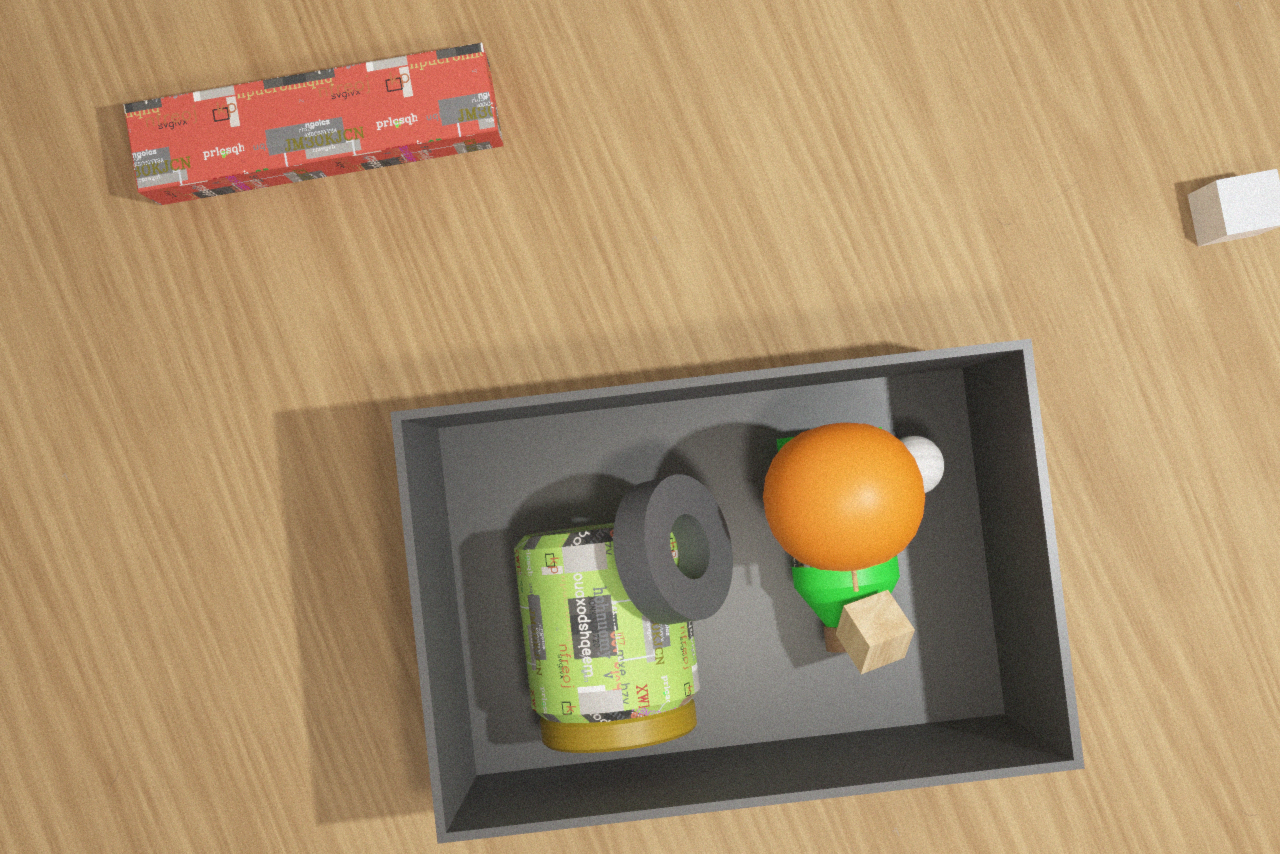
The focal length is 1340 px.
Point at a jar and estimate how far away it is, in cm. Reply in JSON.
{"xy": [599, 648], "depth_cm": 65.0}
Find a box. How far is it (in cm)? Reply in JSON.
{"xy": [313, 125], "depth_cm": 71.2}
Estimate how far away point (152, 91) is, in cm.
74.9
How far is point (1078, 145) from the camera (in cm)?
74.9
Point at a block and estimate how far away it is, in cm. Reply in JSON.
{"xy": [1236, 207], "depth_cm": 71.1}
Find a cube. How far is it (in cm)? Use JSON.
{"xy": [874, 631], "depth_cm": 66.2}
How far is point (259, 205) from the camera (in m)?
0.747
